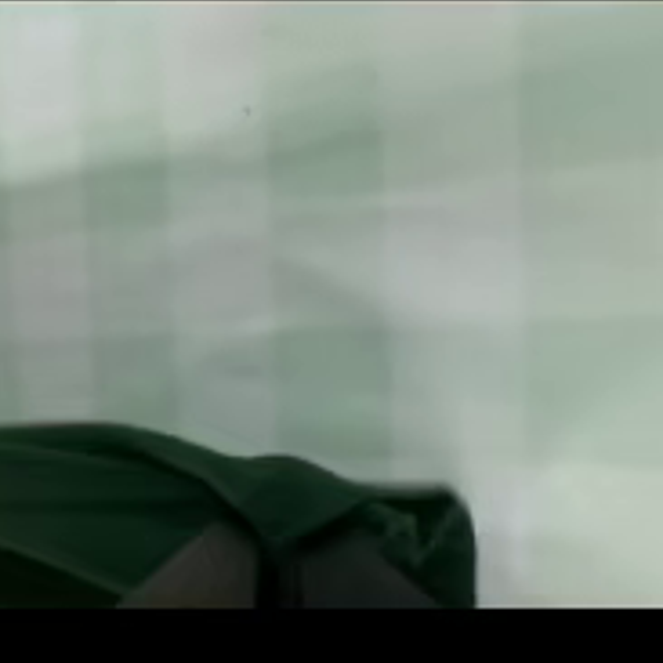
Input: What is the depth value of the surface at [150, 284]?
Output: 29.8 centimeters
Input: Could you estimate how far the surface at [367, 153] is from the camera?
Output: 25.9 centimeters
Input: The surface at [74, 135] and the surface at [541, 164]: which is further from the camera?
Output: the surface at [74, 135]
Input: How far back from the lens is the surface at [204, 313]?
Output: 28.7 centimeters
